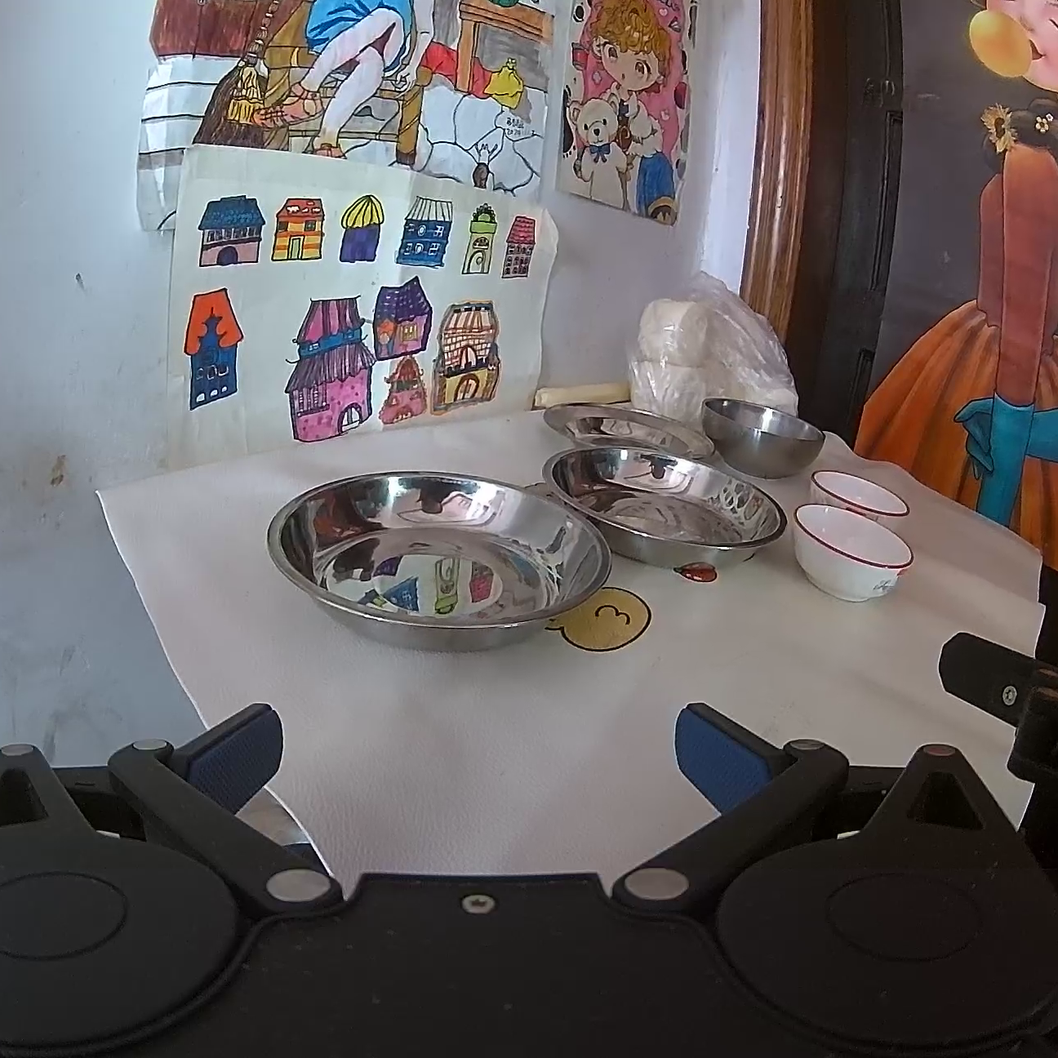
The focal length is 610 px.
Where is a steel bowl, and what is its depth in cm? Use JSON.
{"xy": [433, 562], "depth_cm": 32.4}
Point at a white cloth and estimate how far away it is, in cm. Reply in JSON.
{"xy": [528, 757], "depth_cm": 21.6}
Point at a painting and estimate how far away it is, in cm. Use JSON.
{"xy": [428, 86], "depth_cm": 38.5}
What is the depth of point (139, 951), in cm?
4.3
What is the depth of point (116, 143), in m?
0.258
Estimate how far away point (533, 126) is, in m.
0.468
